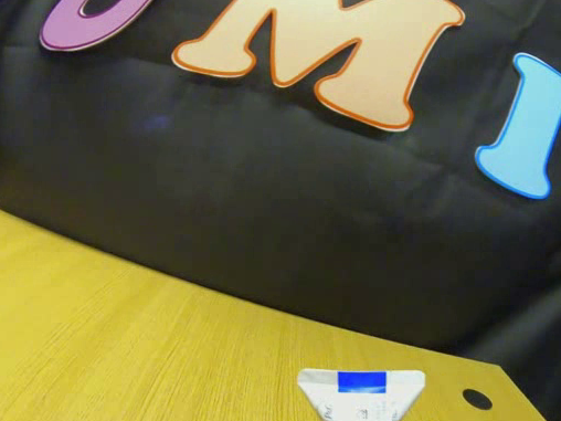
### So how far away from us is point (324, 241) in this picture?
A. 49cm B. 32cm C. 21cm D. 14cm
A

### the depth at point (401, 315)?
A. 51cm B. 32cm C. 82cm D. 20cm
A

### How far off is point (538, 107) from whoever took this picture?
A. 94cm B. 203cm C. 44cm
C

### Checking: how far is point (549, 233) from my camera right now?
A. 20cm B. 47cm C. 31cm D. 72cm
B

